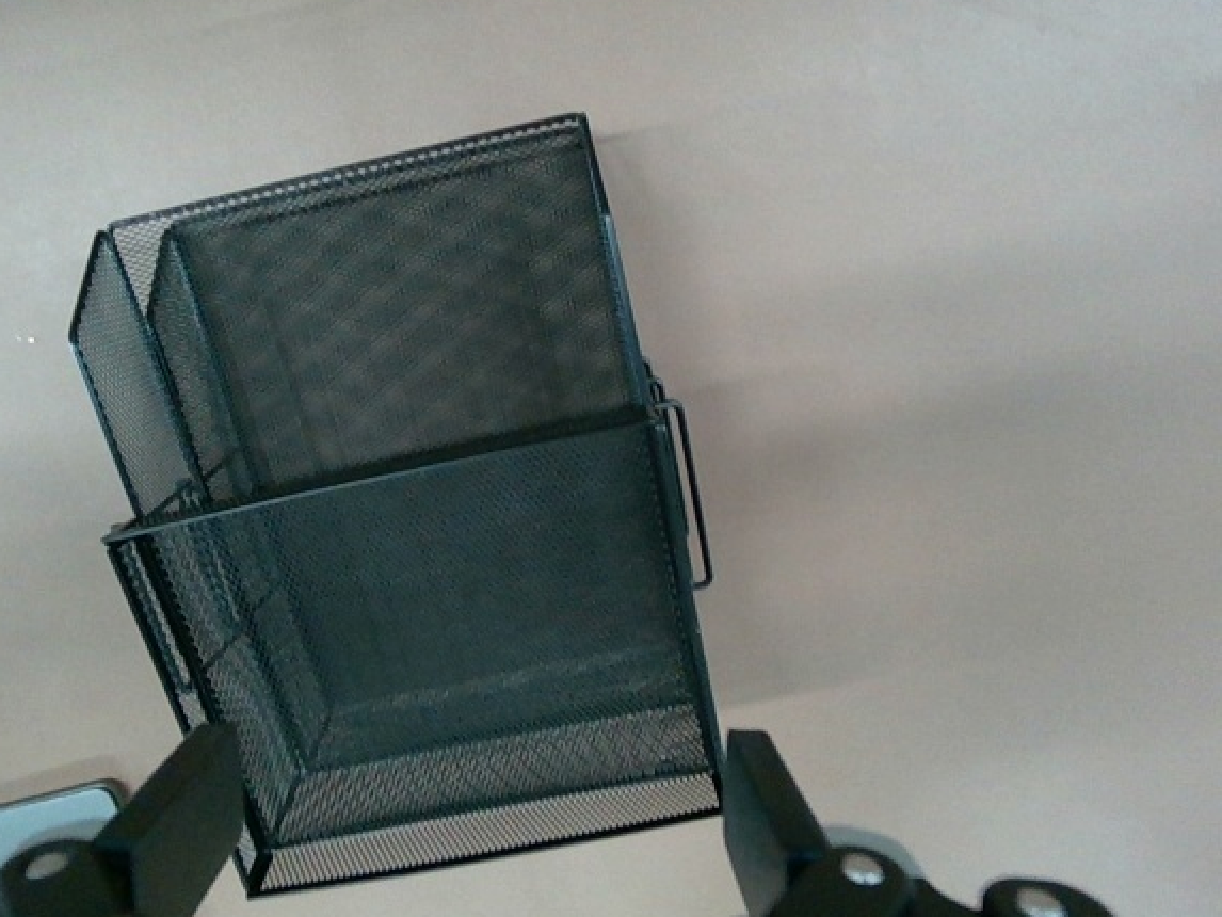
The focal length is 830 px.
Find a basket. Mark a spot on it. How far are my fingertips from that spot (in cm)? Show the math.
Where the fingertips would meet: pixel (490, 749), depth ≈ 16.4 cm
Basket: pixel (395, 433), depth ≈ 50.1 cm
Forward = object depth - fingertip depth = 50.1 - 16.4 = 33.7 cm
Right of the fingertips ≈ -8.0 cm
Down from the fingertips ≈ -6.9 cm
Total distance = √(forward² + right² + down²) = √(33.7² + (-8.0)² + (-6.9)²) = 35.3 cm
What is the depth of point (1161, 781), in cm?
56.5
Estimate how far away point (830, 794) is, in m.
0.570
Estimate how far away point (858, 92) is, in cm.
45.2
